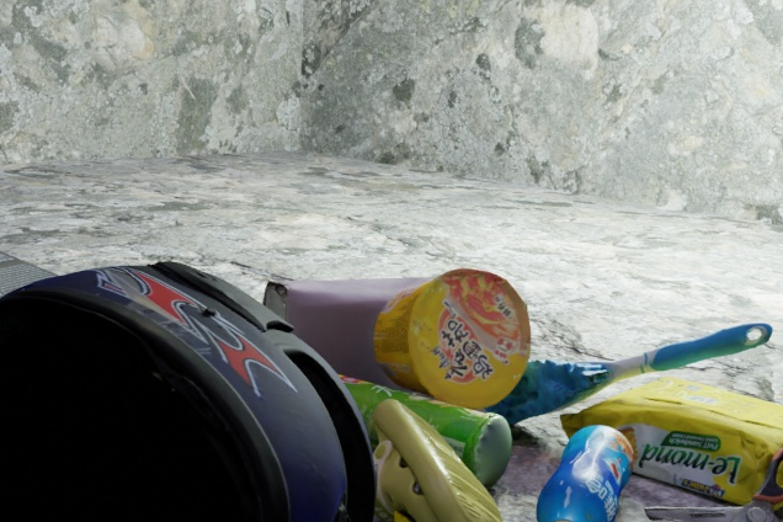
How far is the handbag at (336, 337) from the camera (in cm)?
120.2
